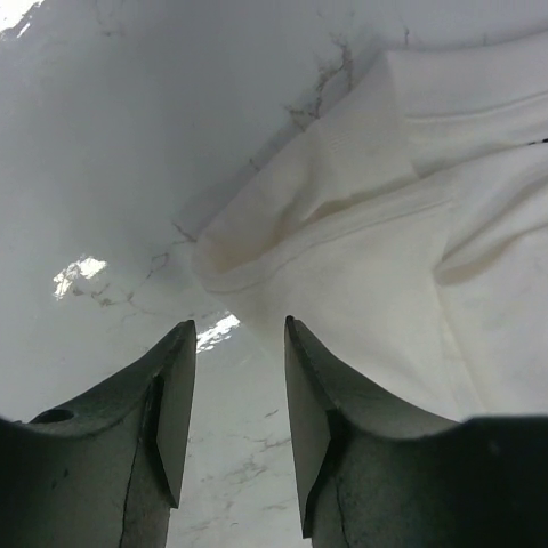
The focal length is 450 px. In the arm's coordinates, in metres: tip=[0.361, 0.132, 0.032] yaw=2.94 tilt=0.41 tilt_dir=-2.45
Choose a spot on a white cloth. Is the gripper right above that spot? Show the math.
White cloth: at (427, 239)
Spot straight below the gripper: (225, 302)
Error right in the picture ≈ 0.080 m
Error up in the picture ≈ 0.015 m
Picture right, in the arm's axes = (cos(yaw), sin(yaw)) = (cos(2.94), sin(2.94)) = (-0.980, 0.200)
Picture up, in the arm's axes = (-sin(yaw), cos(yaw)) = (-0.200, -0.980)
Move = error right · picture right + error up · picture up = 0.080 · (-0.980, 0.200) + 0.015 · (-0.200, -0.980) = (-0.081, 0.001) m
New position = tip + move = (0.361, 0.132) + (-0.081, 0.001) = (0.280, 0.133) m
Distance to move = √((-0.081)² + 0.001²) = 0.081 m
Lined up (within 0.02 m)? 0.081 ≥ 0.02, so no
